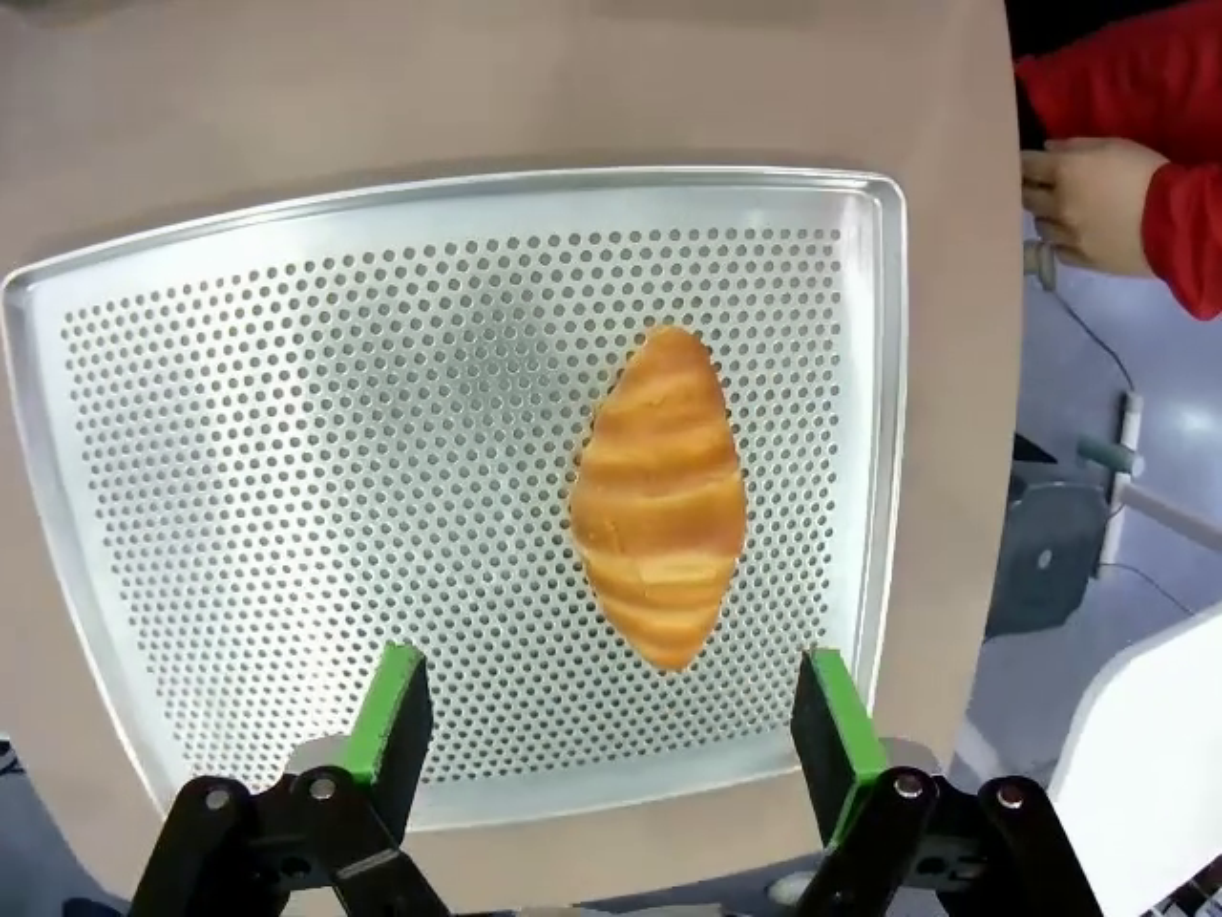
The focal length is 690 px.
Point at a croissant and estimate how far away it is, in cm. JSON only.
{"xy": [659, 499], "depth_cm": 25.4}
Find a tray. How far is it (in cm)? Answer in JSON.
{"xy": [287, 480], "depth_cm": 27.2}
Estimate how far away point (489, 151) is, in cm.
24.9
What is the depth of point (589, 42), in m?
0.241
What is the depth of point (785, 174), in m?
0.262
